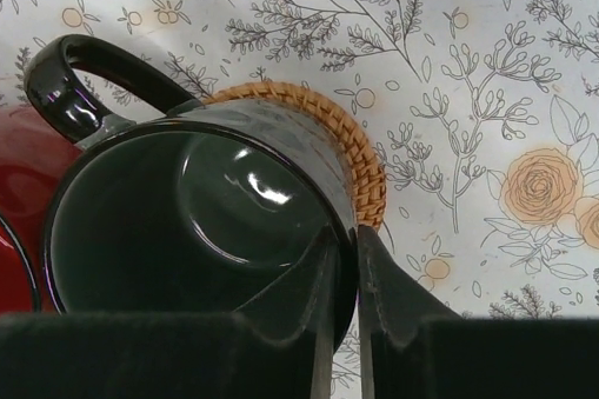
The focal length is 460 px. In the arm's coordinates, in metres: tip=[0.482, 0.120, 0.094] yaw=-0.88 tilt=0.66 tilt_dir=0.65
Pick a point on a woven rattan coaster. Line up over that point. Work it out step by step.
Woven rattan coaster: at (368, 177)
Spot straight below the gripper: (348, 235)
Gap right in the image ≈ 0.010 m
Gap up in the image ≈ 0.003 m
Image right, in the arm's axes = (cos(yaw), sin(yaw)) = (cos(-0.88), sin(-0.88)) = (0.637, -0.771)
Image up, in the arm's axes = (-sin(yaw), cos(yaw)) = (0.771, 0.637)
Move = gap right * image right + gap up * image up = 0.010 * (0.637, -0.771) + 0.003 * (0.771, 0.637) = (0.009, -0.006) m
Target = tip + move = (0.482, 0.120) + (0.009, -0.006) = (0.491, 0.114) m
Length of the move = sqrt(0.009^2 + (-0.006)^2) = 0.011 m
Lined up before the move (within 0.02 m)? 0.011 < 0.02, so yes
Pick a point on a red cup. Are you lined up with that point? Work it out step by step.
Red cup: at (24, 158)
Spot straight below the gripper: (348, 235)
Gap right in the image ≈ -0.104 m
Gap up in the image ≈ 0.025 m
Image right, in the arm's axes = (cos(yaw), sin(yaw)) = (cos(-0.88), sin(-0.88)) = (0.637, -0.771)
Image up, in the arm's axes = (-sin(yaw), cos(yaw)) = (0.771, 0.637)
Move = gap right * image right + gap up * image up = -0.104 * (0.637, -0.771) + 0.025 * (0.771, 0.637) = (-0.047, 0.096) m
Target = tip + move = (0.482, 0.120) + (-0.047, 0.096) = (0.435, 0.216) m
Length of the move = sqrt((-0.047)^2 + 0.096^2) = 0.107 m
Lined up (within 0.02 m)? 0.107 >= 0.02, so no
